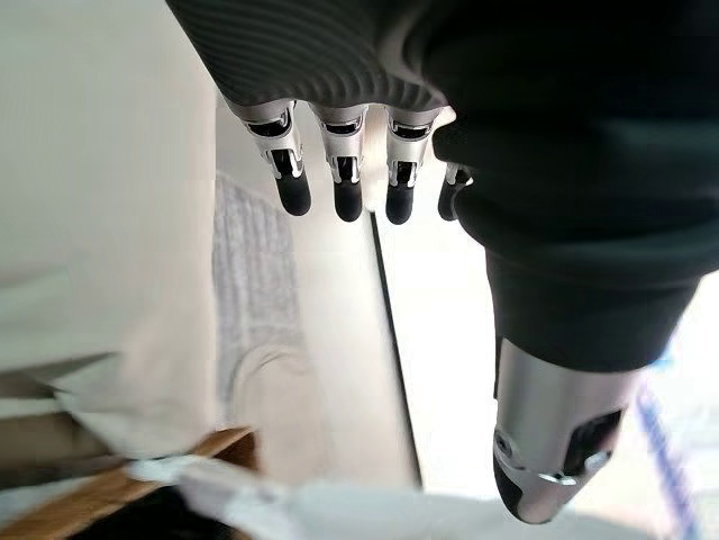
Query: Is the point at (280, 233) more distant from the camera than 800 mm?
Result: Yes
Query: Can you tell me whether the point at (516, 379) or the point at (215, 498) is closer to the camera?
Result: The point at (516, 379)
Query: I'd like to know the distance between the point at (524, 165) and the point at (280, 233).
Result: 1335 mm
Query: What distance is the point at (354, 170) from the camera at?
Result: 171 mm
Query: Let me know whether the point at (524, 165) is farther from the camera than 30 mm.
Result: Yes
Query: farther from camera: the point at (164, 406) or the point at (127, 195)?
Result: The point at (164, 406)
